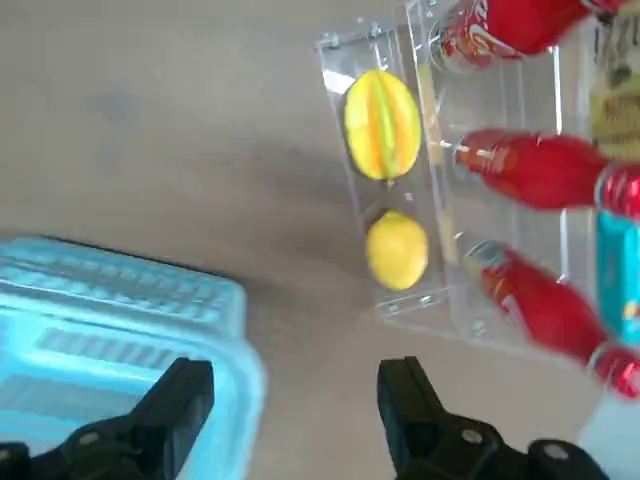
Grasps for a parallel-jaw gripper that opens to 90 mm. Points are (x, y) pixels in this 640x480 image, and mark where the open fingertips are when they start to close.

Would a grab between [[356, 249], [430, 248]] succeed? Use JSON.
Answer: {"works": true}

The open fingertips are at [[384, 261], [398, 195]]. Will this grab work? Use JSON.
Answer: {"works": false, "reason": "finger_hits_object"}

